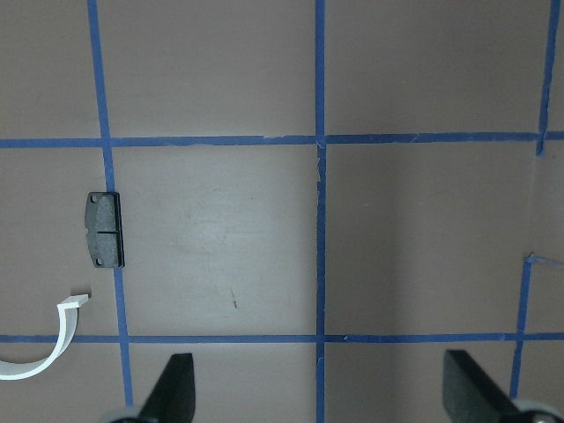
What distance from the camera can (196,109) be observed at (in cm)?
44.2

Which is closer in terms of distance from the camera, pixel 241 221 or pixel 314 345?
pixel 241 221

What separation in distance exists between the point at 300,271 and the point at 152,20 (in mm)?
312

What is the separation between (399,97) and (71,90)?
34.8 cm

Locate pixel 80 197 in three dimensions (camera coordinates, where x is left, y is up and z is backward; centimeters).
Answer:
(23.5, 1.4, -46.5)

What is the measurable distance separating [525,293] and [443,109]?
0.784 feet

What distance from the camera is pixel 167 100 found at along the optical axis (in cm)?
44.0

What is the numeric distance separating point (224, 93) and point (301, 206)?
14.8 centimetres

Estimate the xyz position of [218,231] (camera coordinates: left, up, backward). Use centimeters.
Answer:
(8.0, -2.4, -47.2)

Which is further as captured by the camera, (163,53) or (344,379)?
(344,379)

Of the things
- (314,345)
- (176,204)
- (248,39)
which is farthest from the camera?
(314,345)

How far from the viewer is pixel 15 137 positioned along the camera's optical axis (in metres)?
0.451

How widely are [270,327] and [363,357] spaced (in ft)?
0.393

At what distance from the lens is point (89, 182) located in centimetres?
46.1

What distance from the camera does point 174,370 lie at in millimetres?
126

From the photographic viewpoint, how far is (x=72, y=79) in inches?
17.16

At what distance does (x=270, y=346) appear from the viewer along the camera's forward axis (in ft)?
1.645

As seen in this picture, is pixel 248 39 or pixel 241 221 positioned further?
pixel 241 221

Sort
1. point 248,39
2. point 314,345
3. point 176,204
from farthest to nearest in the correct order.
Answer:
point 314,345 > point 176,204 > point 248,39

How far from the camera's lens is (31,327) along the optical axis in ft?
1.635

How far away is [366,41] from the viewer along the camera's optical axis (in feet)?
1.391

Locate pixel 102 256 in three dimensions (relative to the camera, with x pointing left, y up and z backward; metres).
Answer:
(0.211, -0.052, -0.467)

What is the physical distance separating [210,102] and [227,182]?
88mm
